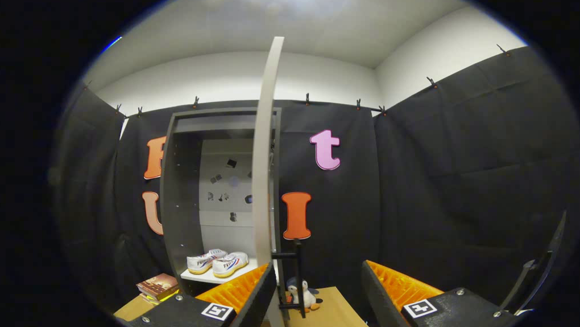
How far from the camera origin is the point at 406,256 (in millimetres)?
671

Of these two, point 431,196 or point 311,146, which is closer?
point 431,196

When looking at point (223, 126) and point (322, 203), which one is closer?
point (223, 126)

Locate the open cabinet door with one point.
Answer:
(265,163)

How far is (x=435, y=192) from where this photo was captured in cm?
62.2

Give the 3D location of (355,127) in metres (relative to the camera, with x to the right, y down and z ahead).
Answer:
(0.355, -0.235, 0.975)

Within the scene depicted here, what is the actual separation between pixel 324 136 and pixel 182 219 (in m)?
0.775

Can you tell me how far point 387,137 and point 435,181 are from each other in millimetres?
418

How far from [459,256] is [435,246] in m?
0.133

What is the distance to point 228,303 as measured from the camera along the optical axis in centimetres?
7.5

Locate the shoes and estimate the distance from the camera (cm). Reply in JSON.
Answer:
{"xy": [217, 262], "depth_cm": 49.1}

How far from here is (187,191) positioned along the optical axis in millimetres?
633

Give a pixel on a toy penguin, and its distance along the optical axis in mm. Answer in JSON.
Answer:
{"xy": [307, 294], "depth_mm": 566}

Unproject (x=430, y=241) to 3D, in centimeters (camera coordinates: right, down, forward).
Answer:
(60.9, 37.8, 57.8)

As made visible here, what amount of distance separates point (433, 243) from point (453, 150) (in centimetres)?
48.3

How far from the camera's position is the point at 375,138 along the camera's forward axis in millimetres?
993

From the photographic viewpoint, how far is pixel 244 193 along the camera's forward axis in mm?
760

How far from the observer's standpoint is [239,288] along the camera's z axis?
9.6 centimetres

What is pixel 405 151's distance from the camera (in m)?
0.842

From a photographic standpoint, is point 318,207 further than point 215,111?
Yes
